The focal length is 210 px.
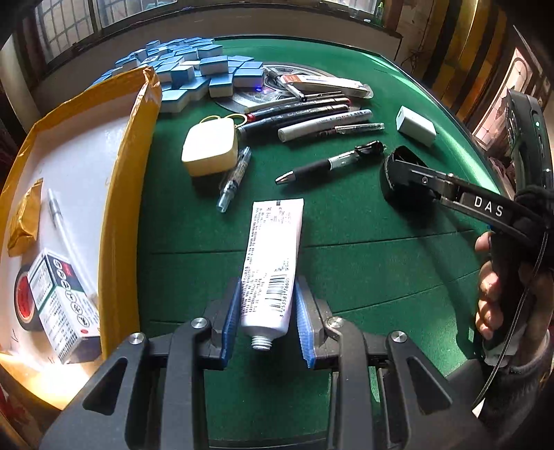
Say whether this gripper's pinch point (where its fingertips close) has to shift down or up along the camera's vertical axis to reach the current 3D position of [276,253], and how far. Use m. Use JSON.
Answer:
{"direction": "up", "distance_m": 0.020}

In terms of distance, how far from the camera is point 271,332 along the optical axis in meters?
0.09

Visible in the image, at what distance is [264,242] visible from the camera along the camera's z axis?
131mm

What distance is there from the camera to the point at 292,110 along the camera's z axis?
0.690 ft

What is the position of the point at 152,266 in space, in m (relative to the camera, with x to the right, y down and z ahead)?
(-0.082, 0.028, 0.137)

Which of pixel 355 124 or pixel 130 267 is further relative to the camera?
pixel 355 124

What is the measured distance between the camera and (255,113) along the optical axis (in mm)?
201

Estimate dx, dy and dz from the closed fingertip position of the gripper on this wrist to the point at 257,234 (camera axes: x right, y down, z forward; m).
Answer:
(-0.006, -0.031, 0.006)

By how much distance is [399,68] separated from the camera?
1.386 ft

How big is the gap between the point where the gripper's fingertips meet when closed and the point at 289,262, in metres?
0.02

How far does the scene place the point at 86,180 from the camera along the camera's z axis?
14.7 centimetres

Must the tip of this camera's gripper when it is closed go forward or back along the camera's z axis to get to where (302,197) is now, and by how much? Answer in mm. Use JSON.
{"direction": "forward", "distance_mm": 40}

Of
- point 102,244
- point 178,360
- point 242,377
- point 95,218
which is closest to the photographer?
point 178,360

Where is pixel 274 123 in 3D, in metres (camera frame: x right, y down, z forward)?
(0.008, -0.104, 0.196)

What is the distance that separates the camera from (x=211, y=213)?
159 millimetres

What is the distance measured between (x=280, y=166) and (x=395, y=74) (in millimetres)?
553

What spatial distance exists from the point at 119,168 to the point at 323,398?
0.20 metres

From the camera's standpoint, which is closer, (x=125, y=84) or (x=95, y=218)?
(x=95, y=218)

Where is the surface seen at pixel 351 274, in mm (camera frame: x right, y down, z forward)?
(60, 33, 141)

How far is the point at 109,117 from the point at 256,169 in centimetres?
20.0

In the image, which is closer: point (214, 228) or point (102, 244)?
point (102, 244)

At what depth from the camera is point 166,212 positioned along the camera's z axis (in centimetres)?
15.8

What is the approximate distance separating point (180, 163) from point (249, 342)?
0.533 ft

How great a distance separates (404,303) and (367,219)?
7.5 centimetres

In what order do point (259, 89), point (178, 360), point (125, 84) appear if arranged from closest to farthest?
1. point (178, 360)
2. point (125, 84)
3. point (259, 89)

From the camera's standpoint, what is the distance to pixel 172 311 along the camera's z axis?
12.3 cm

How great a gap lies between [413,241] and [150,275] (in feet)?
0.70
